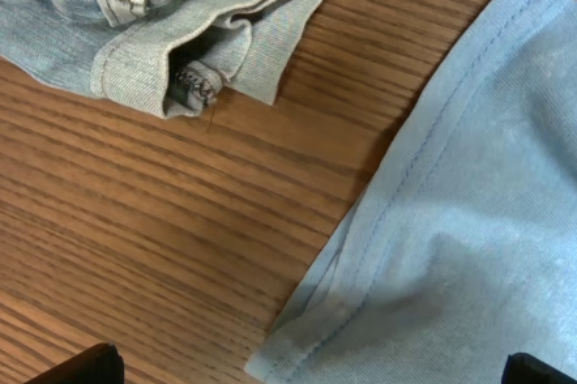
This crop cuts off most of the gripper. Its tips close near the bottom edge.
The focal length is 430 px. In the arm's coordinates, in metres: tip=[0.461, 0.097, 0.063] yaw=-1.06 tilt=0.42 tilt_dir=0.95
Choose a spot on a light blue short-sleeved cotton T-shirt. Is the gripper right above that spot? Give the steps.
Light blue short-sleeved cotton T-shirt: pixel (531, 238)
Spot straight below the gripper: (344, 295)
Error right in the image: about 0.065 m
Error up in the image: about 0.023 m
Image right, in the arm's axes = (cos(yaw), sin(yaw)) = (cos(-1.06), sin(-1.06)) = (0.489, -0.872)
Image up, in the arm's axes = (-sin(yaw), cos(yaw)) = (0.872, 0.489)
Move = error right * image right + error up * image up = 0.065 * (0.489, -0.872) + 0.023 * (0.872, 0.489) = (0.052, -0.045) m
Goal = tip + move = (0.461, 0.097) + (0.052, -0.045) = (0.513, 0.052) m
Distance to move = sqrt(0.052^2 + (-0.045)^2) = 0.069 m
Lined up (within 0.02 m)? 0.069 >= 0.02, so no
